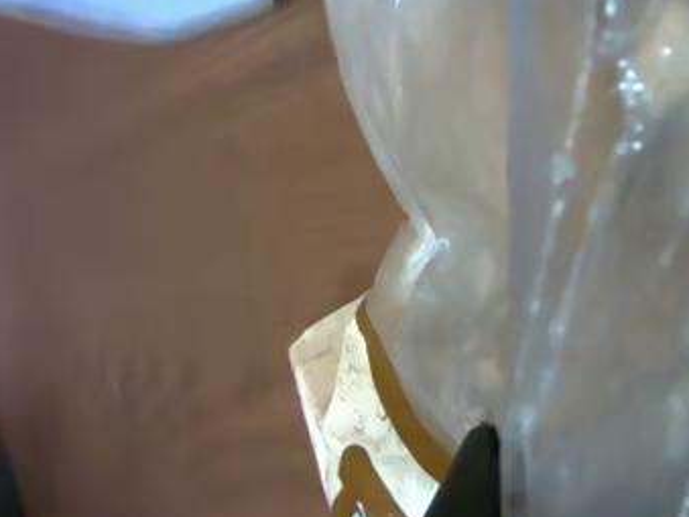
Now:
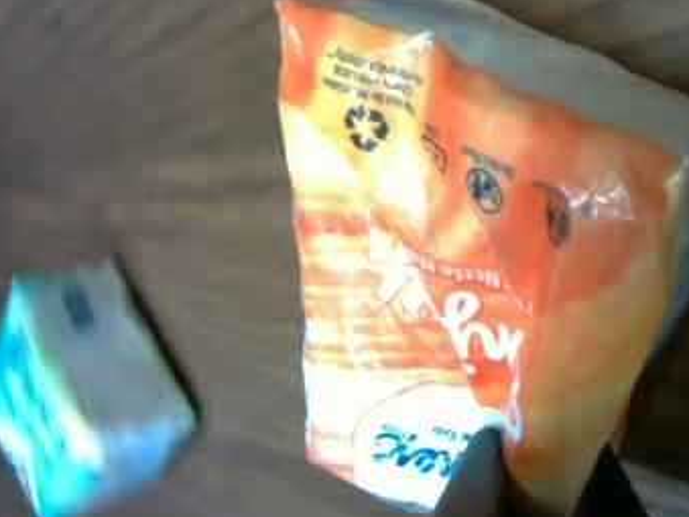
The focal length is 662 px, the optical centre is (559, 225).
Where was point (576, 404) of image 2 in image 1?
moved
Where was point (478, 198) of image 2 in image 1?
out of view
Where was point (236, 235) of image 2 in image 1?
out of view
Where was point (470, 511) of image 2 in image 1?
on the gripper
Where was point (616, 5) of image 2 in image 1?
out of view
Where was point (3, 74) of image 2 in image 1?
out of view
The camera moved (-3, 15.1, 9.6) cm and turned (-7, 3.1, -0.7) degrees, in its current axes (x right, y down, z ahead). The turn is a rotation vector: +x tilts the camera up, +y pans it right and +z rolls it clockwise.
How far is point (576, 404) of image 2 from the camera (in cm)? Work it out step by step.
In image 1: it moved, so can't triangulate
Depth: about 6.8 cm
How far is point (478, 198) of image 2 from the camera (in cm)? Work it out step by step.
In image 1: out of view, so can't triangulate
Depth: about 7.3 cm
